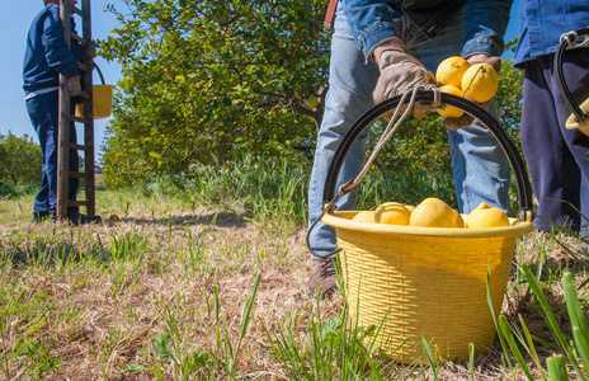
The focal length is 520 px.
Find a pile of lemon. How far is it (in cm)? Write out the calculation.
Location: (433, 215)
Opposite edges: (357, 213), (508, 217)
Size in pixels = sqrt((508 - 357)^2 + (217 - 213)^2) = 151 px
True size: about 29.4 cm
Depth = focal length * true size / size in pixels = 520 * 29.4 / 151 = 101.2 cm
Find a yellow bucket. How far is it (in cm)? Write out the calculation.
Location: (424, 258)
Opposite edges: (401, 95), (442, 357)
Size in pixels = sqrt((442 - 401)^2 + (357 - 95)^2) = 265 px
True size: about 50.8 cm
Depth = focal length * true size / size in pixels = 520 * 50.8 / 265 = 99.7 cm
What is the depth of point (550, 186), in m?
1.676
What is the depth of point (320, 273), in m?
1.362
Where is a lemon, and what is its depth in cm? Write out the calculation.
Location: (433, 213)
Opposite edges: (411, 213), (455, 216)
Size in pixels = sqrt((455 - 411)^2 + (216 - 213)^2) = 44 px
True size: about 8.3 cm
Depth = focal length * true size / size in pixels = 520 * 8.3 / 44 = 98.1 cm
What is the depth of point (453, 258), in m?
0.956
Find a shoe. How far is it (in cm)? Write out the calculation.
Location: (323, 277)
Opposite edges: (321, 299), (326, 258)
Size in pixels = sqrt((326 - 321)^2 + (299 - 258)^2) = 41 px
True size: about 10.8 cm
Depth = focal length * true size / size in pixels = 520 * 10.8 / 41 = 137.0 cm
